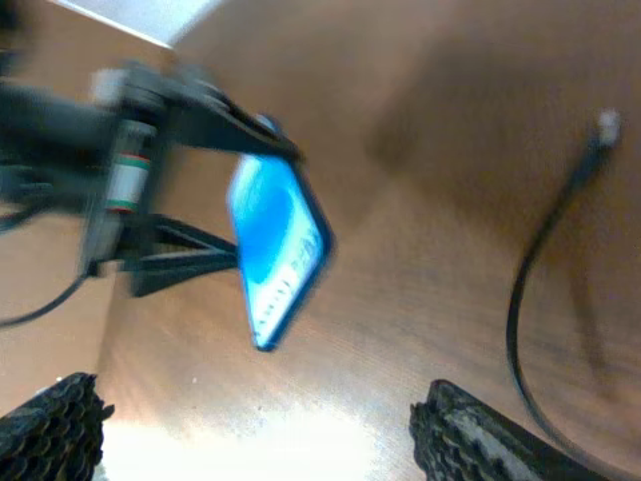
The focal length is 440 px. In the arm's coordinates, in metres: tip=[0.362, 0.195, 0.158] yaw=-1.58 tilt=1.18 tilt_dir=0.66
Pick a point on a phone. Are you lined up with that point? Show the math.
Phone: at (278, 247)
Where the gripper would land, going straight down: (594, 407)
Gap right in the image ≈ -0.086 m
Gap up in the image ≈ 0.076 m
Image right, in the arm's axes = (cos(yaw), sin(yaw)) = (cos(-1.58), sin(-1.58)) = (-0.009, -1.000)
Image up, in the arm's axes = (-sin(yaw), cos(yaw)) = (1.000, -0.009)
Move = gap right * image right + gap up * image up = -0.086 * (-0.009, -1.000) + 0.076 * (1.000, -0.009) = (0.077, 0.085) m
Goal = tip + move = (0.362, 0.195) + (0.077, 0.085) = (0.439, 0.280) m
Distance to move = sqrt(0.077^2 + 0.085^2) = 0.115 m
Lined up (within 0.02 m)? 0.115 >= 0.02, so no
